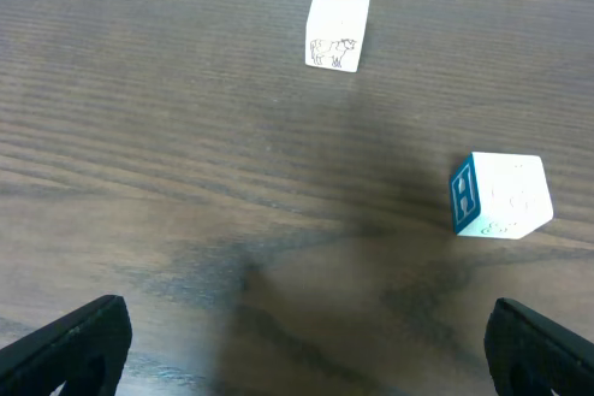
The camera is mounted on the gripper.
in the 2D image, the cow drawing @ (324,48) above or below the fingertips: Above.
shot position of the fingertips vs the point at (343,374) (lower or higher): Higher.
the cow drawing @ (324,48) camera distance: 8.3 inches.
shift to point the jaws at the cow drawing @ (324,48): Right: 0.4 inches and up: 1.7 inches.
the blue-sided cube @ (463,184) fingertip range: 4.5 inches.
